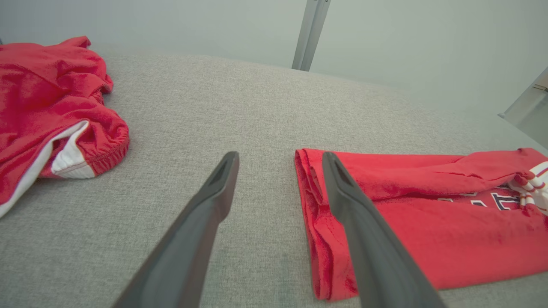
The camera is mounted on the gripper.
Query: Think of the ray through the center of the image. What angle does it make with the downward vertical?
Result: 42 degrees.
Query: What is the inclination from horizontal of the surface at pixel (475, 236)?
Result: 27 degrees.
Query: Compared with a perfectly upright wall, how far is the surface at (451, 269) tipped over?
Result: 88 degrees.
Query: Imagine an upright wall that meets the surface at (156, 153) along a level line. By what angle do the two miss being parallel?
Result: 90 degrees.
